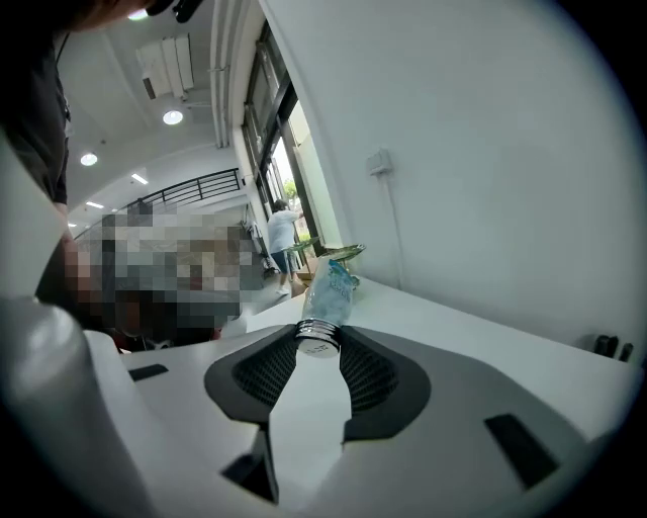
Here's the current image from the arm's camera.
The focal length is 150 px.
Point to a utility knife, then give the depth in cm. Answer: No utility knife in view.
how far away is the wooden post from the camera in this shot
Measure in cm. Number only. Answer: No wooden post in view.
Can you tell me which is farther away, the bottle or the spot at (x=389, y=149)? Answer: spot at (x=389, y=149)
